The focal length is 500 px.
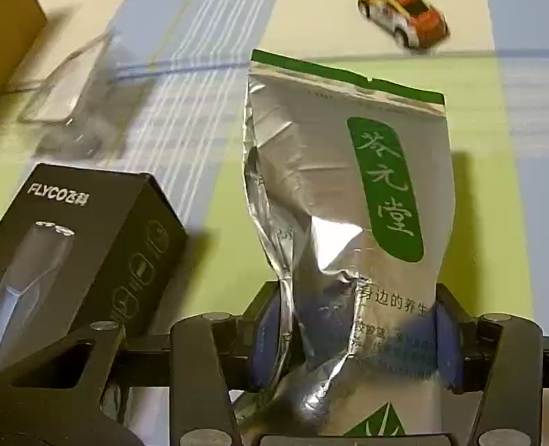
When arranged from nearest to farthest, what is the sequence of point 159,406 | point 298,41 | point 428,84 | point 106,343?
point 106,343, point 159,406, point 428,84, point 298,41

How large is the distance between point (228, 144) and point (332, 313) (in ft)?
0.566

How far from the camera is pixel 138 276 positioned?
21.3 cm

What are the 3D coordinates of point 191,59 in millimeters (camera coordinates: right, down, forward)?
(-57, -107, 326)

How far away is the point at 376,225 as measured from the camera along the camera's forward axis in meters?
0.129

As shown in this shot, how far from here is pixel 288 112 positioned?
150 mm

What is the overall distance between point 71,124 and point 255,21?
143 mm

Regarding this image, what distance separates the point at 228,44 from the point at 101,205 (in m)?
0.164

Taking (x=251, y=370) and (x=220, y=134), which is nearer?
(x=251, y=370)

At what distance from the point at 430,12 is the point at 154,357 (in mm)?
256

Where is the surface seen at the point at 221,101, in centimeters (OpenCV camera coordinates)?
(-3.3, -7.1, 29.5)

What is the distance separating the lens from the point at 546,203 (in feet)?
0.671

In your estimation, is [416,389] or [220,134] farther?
[220,134]

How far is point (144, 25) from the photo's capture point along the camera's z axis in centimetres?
36.6

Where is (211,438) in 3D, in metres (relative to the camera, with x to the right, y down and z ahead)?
(-0.009, 0.028, 0.063)

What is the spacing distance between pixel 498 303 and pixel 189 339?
0.468 feet

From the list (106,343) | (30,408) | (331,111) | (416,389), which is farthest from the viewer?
(331,111)

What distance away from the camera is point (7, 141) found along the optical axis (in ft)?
1.094

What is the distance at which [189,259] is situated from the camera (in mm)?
239

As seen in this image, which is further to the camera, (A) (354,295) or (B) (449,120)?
(B) (449,120)

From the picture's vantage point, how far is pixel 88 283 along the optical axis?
188 millimetres

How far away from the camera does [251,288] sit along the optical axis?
0.222m

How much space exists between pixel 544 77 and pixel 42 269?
26.7 centimetres
